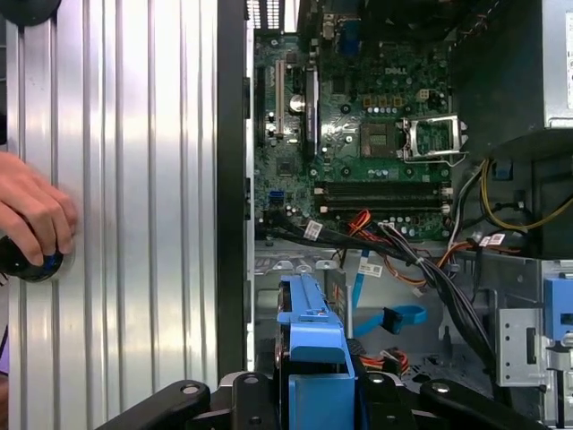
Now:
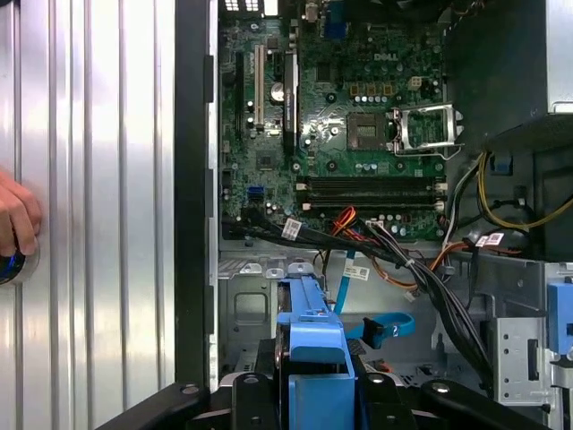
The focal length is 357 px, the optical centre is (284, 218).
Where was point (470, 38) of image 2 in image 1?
[474, 55]
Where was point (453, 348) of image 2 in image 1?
[459, 338]
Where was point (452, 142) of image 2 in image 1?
[457, 150]
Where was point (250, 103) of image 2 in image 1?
[271, 114]
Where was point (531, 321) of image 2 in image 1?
[529, 311]
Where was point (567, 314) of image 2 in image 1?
[561, 306]
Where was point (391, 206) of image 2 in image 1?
[401, 209]
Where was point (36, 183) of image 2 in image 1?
[71, 187]
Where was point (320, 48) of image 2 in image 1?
[335, 63]
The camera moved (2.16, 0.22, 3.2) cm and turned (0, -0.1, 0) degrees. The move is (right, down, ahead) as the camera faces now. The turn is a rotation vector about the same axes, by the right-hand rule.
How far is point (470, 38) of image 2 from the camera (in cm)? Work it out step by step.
Same point in image 1: (474, 55)
Lens distortion: small
Without the rotation = (474, 55) rotated by (0, 0.1, 0) degrees = (475, 55)
Parallax in y = 55 - 38 = 17 px
Pixels from centre = 55 - 218 = -163 px
Depth = (focal length · move down - pixels from centre · move ahead) / parallax = (357 · 0.22 - (-163) · 3.2) / 17 = (78.54 - (-521.6)) / 17 = 600.14 / 17 = 35.3 cm
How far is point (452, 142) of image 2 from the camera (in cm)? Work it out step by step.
Same point in image 1: (457, 150)
Lens distortion: small
Without the rotation = (457, 150) rotated by (0, 0.1, 0) degrees = (458, 150)
Parallax in y = 150 - 142 = 8 px, too small to triangulate
Estimated depth ≈ 36.5 cm
